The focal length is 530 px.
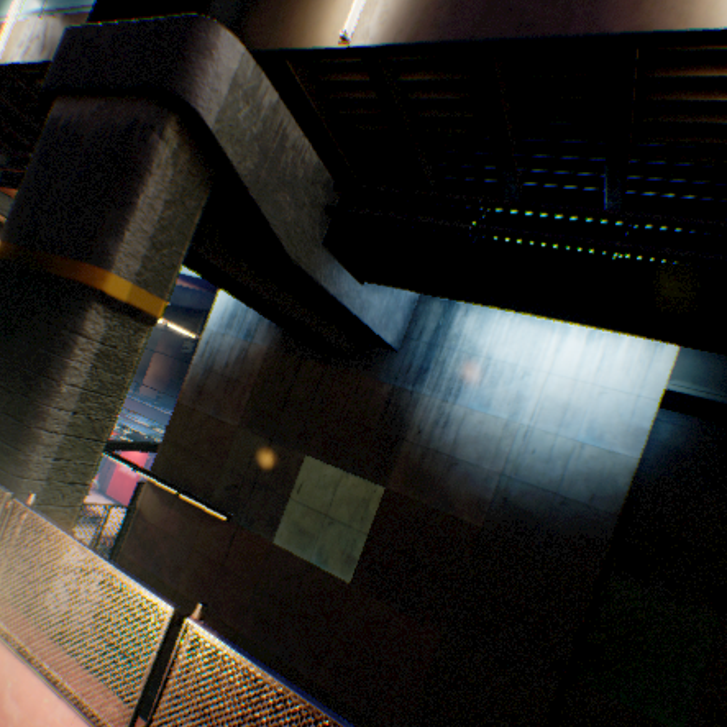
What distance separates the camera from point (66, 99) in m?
9.88

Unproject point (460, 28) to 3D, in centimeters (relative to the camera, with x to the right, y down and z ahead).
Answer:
(127, -433, 747)

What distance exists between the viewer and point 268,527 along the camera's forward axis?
16528 mm

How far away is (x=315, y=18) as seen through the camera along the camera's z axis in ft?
28.7

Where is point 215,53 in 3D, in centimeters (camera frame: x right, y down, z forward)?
(-228, -471, 868)

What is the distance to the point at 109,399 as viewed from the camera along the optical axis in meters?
8.90

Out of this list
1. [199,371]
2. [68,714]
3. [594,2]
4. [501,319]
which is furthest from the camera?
[199,371]

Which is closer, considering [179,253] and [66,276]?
[66,276]

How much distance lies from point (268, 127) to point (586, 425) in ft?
33.2

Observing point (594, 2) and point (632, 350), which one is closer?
point (594, 2)

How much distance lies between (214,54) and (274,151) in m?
1.81

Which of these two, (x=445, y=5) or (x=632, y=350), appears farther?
(x=632, y=350)

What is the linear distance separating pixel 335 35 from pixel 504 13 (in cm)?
257

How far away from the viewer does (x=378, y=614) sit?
1422 centimetres

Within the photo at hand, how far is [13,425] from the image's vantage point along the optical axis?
26.7ft

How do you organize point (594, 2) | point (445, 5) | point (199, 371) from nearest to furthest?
1. point (594, 2)
2. point (445, 5)
3. point (199, 371)

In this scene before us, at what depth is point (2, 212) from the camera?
18.9 metres

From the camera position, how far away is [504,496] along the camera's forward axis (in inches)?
543

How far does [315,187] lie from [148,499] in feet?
44.5

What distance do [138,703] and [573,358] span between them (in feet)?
42.7

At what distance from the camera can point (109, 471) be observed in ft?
121

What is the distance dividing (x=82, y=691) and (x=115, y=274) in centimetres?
608

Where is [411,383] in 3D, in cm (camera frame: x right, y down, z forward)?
(144, 69, 1594)
